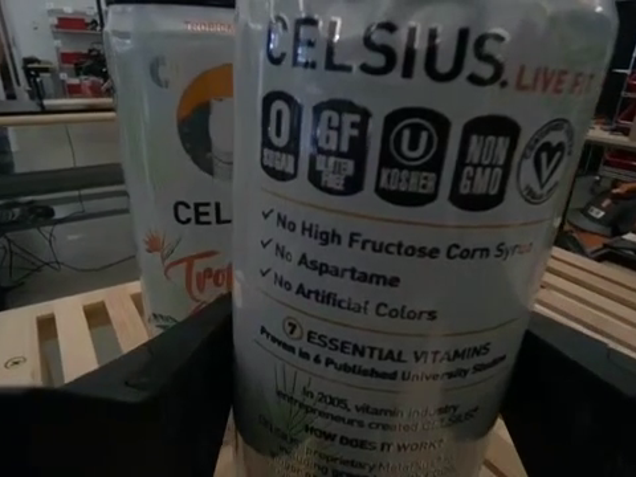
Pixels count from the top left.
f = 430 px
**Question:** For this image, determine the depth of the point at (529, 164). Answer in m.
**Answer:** 0.059m

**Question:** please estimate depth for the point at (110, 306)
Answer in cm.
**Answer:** 26.1cm

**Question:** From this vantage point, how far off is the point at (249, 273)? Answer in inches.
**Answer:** 2.9in

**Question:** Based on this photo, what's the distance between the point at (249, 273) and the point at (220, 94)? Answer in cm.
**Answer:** 6.5cm

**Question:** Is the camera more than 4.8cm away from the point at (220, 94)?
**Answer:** yes

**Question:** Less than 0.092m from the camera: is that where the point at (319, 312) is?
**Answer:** yes

